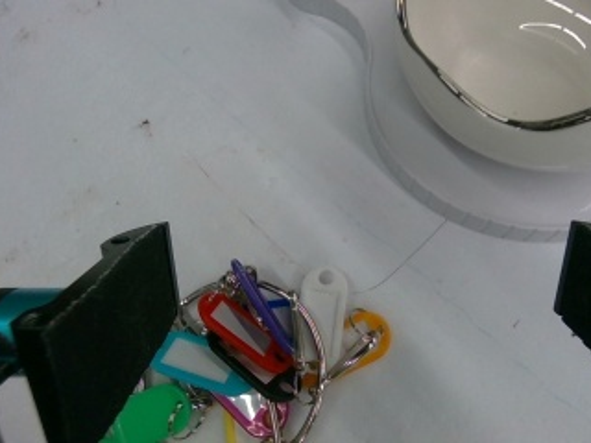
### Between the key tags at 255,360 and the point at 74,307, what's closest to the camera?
The point at 74,307.

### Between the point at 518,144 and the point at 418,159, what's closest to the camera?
The point at 518,144.

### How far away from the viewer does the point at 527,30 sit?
200 mm.

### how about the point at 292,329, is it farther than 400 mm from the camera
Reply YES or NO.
NO.

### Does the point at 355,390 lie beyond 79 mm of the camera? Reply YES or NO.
YES.

